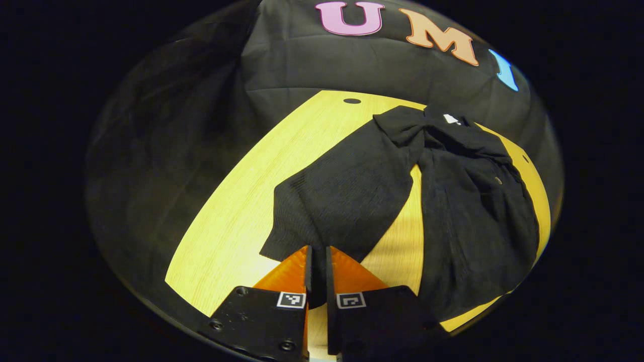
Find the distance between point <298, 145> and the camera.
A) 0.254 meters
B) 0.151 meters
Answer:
A
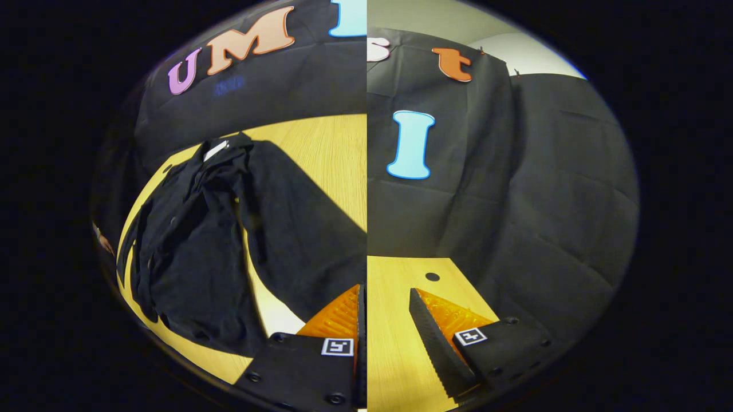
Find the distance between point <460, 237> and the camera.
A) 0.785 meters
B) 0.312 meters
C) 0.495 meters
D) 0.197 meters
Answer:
A
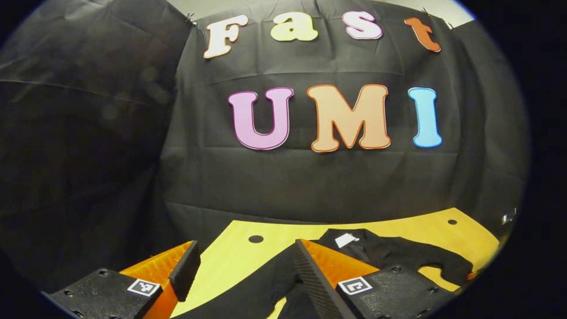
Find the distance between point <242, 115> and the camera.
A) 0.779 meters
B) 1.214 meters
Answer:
A
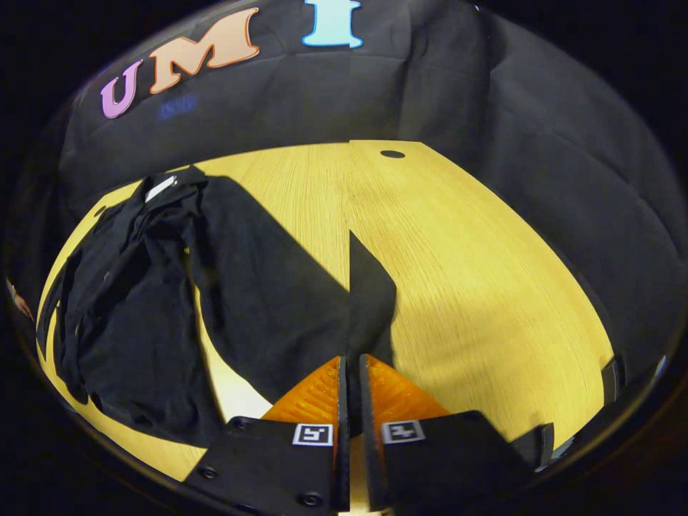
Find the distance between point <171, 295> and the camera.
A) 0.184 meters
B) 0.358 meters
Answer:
A
